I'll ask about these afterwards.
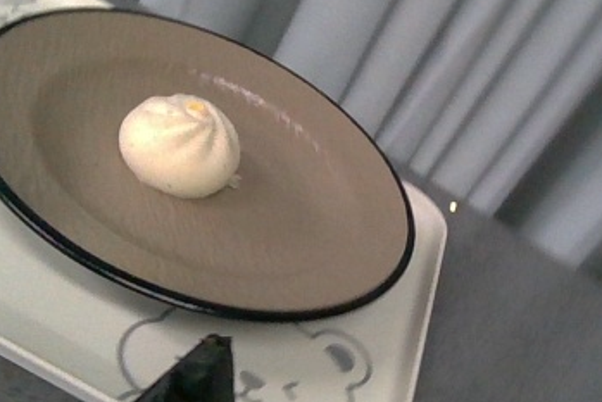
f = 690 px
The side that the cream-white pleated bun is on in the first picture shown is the left.
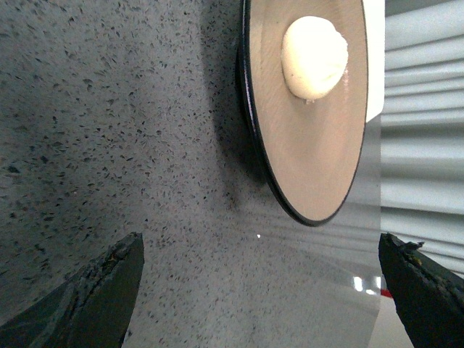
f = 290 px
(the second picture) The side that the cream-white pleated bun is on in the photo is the right.
